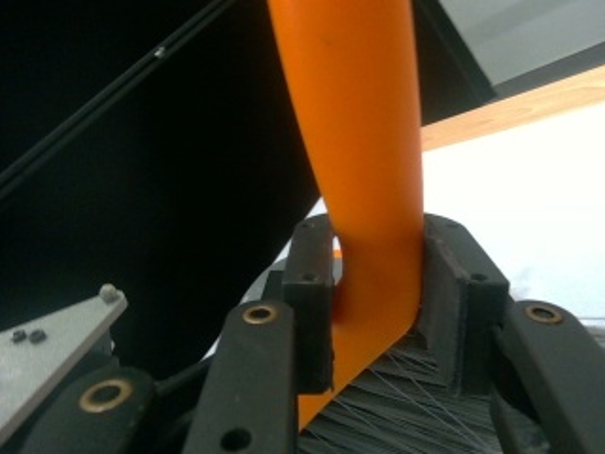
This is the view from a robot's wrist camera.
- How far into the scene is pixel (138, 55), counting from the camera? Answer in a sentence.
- The camera is 34.6 inches from pixel (138, 55).
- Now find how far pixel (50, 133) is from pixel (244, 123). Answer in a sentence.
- I get 14.9 inches.
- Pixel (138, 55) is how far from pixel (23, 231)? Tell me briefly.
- About 16.1 inches, straight-line.
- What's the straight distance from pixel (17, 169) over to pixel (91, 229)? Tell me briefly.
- Estimated: 6.3 inches.
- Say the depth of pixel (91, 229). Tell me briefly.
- 33.3 inches.
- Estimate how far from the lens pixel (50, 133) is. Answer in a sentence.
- It's about 32.1 inches away.
